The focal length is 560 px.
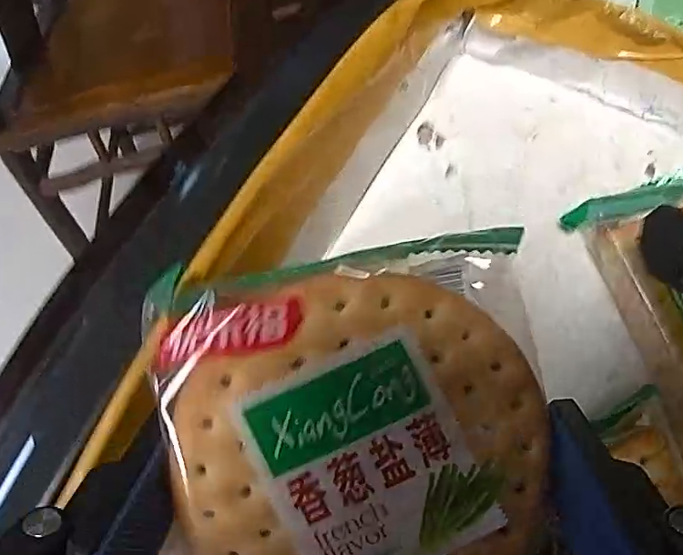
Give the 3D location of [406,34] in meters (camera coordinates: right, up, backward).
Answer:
(0.020, 0.075, -0.160)

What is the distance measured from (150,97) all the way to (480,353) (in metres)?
0.608

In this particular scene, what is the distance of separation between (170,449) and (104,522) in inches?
0.78

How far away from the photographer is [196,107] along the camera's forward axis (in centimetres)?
61.5

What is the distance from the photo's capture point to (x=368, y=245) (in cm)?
16.7

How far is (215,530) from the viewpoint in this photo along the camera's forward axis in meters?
0.085

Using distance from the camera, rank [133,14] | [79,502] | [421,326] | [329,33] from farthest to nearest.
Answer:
[133,14] > [329,33] > [421,326] > [79,502]

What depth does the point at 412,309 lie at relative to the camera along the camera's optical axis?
0.098m

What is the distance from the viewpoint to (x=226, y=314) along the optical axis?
0.097 meters

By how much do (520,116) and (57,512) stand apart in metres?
0.184

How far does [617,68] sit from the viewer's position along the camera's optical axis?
0.583 feet

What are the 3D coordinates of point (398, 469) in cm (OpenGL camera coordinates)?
(0.9, -3.2, -9.0)

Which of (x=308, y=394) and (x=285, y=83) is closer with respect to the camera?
(x=308, y=394)

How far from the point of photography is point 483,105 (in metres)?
0.192

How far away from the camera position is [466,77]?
198 millimetres

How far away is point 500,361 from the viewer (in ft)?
0.319

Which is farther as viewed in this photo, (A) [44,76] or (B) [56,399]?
(A) [44,76]

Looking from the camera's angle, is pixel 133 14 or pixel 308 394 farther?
pixel 133 14

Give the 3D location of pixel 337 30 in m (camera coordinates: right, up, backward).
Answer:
(-0.002, 0.100, -0.213)

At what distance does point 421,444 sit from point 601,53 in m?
0.160

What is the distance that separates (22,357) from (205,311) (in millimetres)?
104

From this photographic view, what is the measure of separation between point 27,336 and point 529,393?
15.6 centimetres

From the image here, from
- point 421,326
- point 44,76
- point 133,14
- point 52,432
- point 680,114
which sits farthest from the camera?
point 133,14
